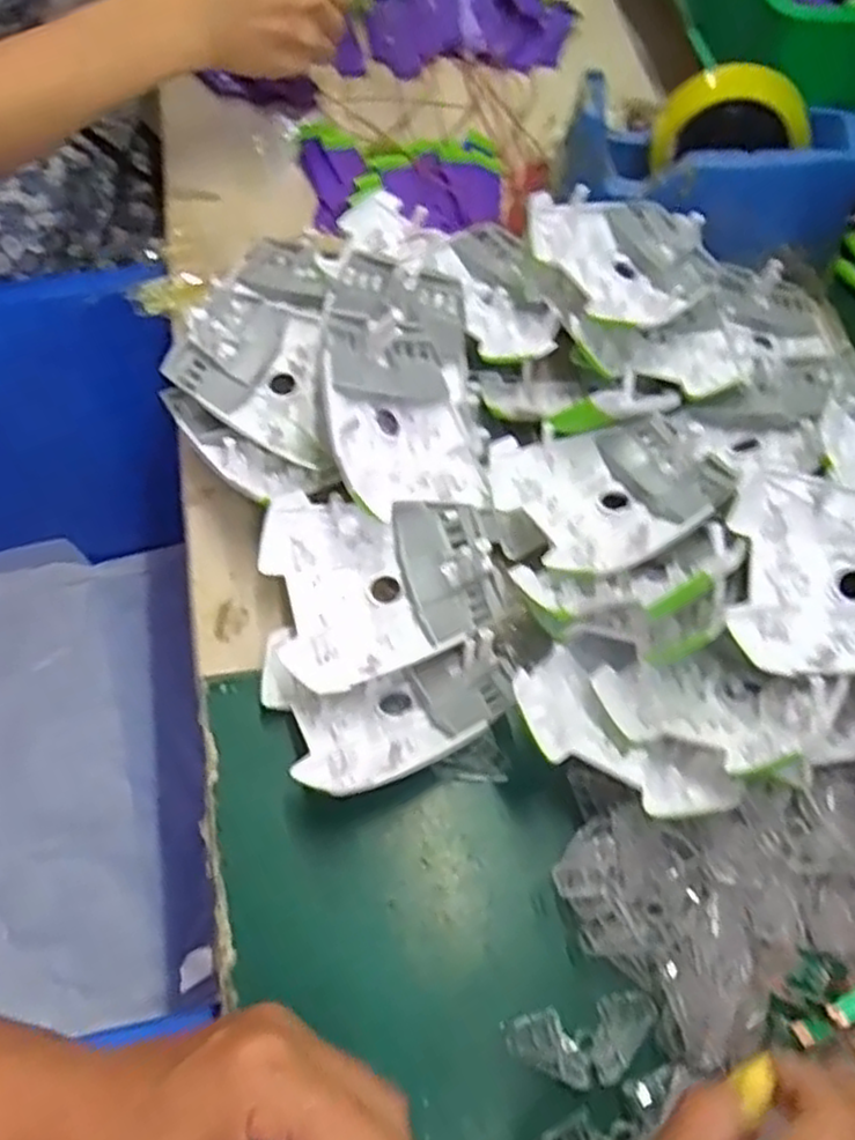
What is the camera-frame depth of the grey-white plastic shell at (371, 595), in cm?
41.1
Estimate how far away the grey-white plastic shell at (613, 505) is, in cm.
41.8
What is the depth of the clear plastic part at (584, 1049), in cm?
34.7
